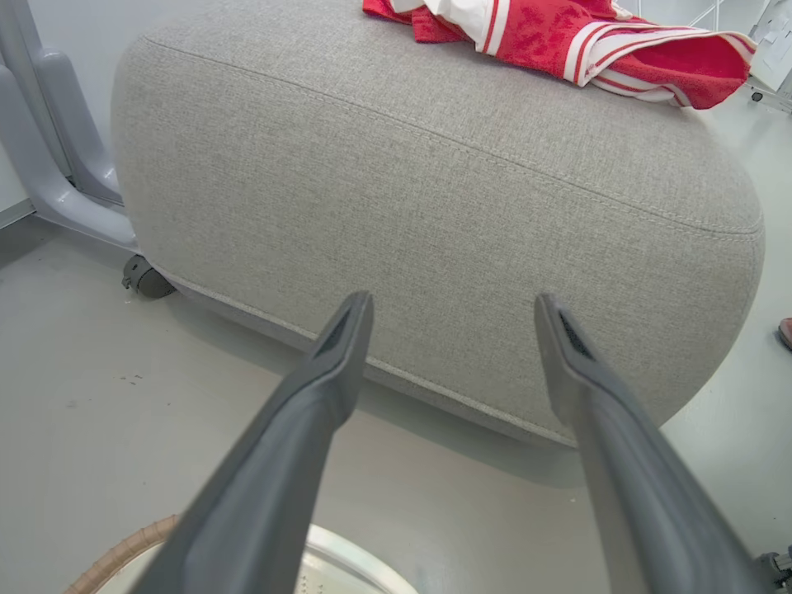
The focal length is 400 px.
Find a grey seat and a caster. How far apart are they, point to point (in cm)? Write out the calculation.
Grey seat: pixel (351, 159), depth ≈ 26.7 cm
Caster: pixel (142, 279), depth ≈ 47.0 cm
Difference across the image ≈ 30.6 cm
Depth difference = 47.0 - 26.7 = 20.3 cm
Straight-line distance = √(difference across the image² + depth difference²) = √(30.6² + 20.3²) = 36.7 cm
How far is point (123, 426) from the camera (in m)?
0.382
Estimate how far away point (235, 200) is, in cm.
30.0
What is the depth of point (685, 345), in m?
0.275
